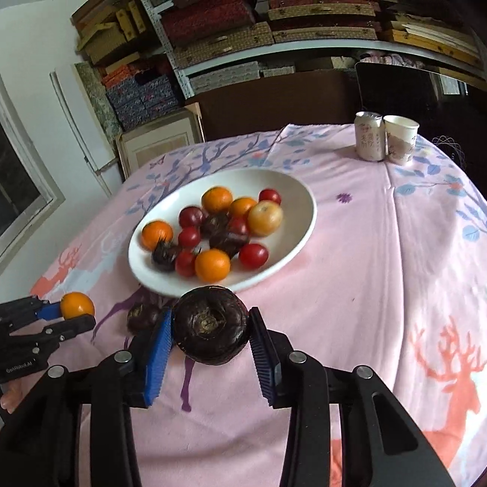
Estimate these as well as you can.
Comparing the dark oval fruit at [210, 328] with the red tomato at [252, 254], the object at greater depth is the red tomato.
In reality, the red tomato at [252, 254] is 3 cm wide.
